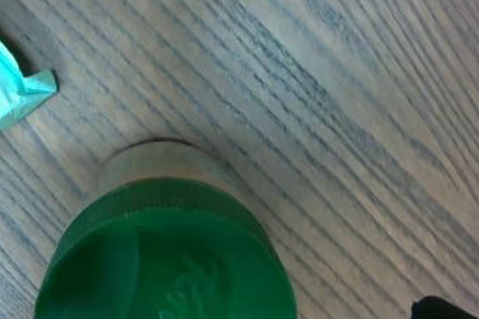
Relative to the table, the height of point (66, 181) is 0 mm.
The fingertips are 99 mm off the table.
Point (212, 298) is 83 mm above the table.
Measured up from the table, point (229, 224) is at 82 mm.
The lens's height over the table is 186 mm.
